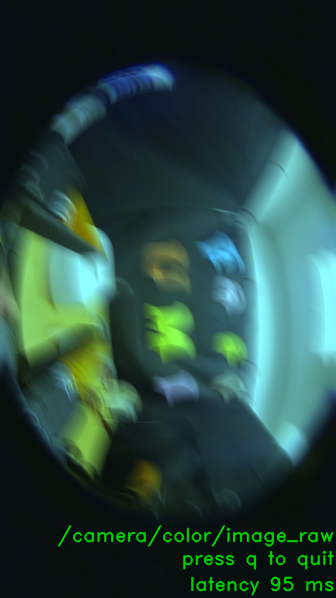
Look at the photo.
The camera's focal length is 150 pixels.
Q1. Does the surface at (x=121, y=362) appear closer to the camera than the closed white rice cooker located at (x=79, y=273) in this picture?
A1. No

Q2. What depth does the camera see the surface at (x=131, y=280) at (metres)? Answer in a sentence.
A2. I'd estimate 1.057 m.

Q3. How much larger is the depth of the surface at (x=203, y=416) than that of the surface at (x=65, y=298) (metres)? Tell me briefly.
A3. Around 0.753 m deeper.

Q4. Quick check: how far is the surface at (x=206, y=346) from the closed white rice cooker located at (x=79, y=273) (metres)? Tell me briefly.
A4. About 1.127 m apart.

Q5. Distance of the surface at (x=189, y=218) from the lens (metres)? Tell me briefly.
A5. Approximately 1.076 m.

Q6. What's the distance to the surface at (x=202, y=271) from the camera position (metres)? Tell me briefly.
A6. Somewhere near 1.142 m.

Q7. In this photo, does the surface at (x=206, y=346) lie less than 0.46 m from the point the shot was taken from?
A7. No

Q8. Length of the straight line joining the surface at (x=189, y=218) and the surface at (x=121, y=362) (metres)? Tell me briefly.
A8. Looks like 1.285 m.

